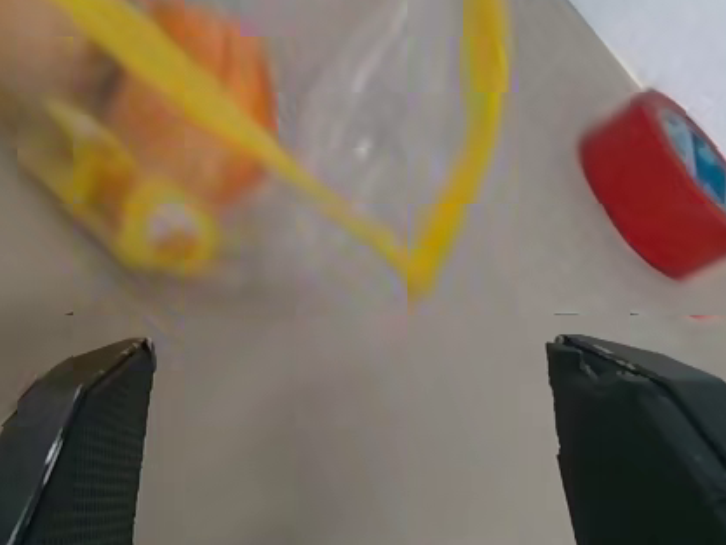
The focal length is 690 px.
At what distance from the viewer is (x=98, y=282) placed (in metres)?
0.157

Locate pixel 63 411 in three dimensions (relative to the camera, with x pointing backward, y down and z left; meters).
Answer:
(-0.068, 0.014, 0.031)

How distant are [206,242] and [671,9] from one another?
0.818m

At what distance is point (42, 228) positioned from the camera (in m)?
0.154

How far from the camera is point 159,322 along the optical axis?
16.1 cm

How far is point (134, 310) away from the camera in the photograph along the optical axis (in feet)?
0.521

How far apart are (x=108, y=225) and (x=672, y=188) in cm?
36.7

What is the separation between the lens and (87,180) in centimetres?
16.1

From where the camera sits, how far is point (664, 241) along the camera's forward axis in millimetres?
435

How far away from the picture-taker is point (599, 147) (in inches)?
17.85

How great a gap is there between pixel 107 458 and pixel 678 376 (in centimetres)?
6.3

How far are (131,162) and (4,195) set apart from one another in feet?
0.100

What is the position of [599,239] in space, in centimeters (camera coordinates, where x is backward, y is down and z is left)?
(-41.2, -1.9, -13.5)

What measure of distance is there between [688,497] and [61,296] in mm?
129

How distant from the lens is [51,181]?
16.0 centimetres

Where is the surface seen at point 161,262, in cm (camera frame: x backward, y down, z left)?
(-17.0, -0.3, 5.1)

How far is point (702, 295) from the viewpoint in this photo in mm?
477

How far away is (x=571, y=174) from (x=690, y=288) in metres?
0.113
